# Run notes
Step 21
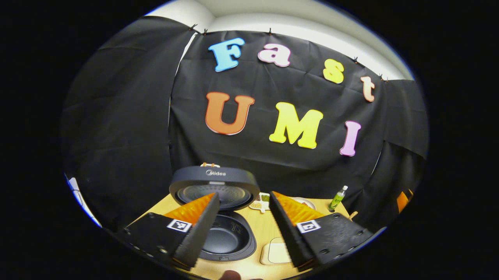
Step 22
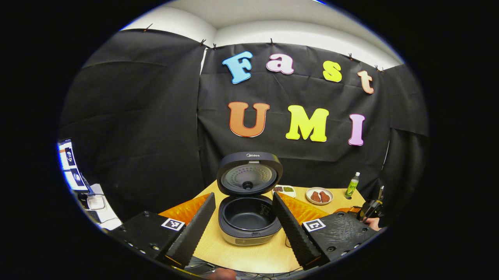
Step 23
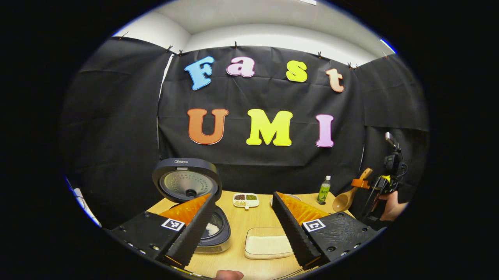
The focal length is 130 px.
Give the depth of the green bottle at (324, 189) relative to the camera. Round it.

around 0.56 meters

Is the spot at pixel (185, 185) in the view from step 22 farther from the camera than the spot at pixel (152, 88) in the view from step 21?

yes

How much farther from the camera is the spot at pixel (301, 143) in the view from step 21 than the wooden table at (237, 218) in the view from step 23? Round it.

0.29 meters

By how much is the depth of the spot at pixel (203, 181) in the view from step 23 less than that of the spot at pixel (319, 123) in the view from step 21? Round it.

0.38 meters

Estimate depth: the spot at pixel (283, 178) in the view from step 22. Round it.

around 0.91 meters

